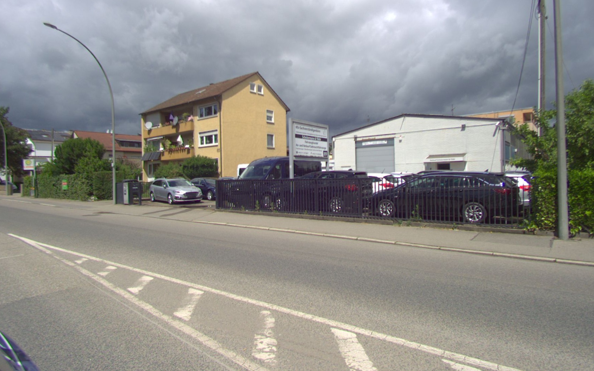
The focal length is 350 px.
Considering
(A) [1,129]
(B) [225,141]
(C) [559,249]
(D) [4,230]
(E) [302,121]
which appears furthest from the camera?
(A) [1,129]

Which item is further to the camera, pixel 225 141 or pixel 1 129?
pixel 1 129

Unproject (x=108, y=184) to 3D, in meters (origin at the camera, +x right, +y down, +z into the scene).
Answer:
(-13.69, -0.07, 25.16)

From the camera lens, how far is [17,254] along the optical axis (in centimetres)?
699

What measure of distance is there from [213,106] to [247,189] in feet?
70.7

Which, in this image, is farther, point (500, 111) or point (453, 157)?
point (500, 111)

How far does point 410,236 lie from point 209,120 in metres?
29.2

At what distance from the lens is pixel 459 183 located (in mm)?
9424

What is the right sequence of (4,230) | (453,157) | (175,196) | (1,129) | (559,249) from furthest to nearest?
(1,129) → (453,157) → (175,196) → (4,230) → (559,249)

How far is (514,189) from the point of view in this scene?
8777 mm

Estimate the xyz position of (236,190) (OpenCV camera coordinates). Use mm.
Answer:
(-2615, 193, 15142)

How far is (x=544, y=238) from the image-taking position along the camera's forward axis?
7977mm

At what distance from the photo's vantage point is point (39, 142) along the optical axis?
72967mm

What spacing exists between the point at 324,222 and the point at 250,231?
251 centimetres

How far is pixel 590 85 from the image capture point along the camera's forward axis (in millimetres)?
8185

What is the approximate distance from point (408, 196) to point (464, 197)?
59.9 inches

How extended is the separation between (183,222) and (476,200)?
9.63m

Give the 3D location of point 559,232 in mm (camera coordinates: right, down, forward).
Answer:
(6005, 1037, 8222)

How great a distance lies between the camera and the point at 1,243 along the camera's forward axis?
27.5 feet

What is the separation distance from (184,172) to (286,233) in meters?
24.4

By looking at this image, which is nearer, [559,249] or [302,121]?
[559,249]

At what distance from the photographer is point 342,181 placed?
11.8 m

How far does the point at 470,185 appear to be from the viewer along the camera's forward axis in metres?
10.1
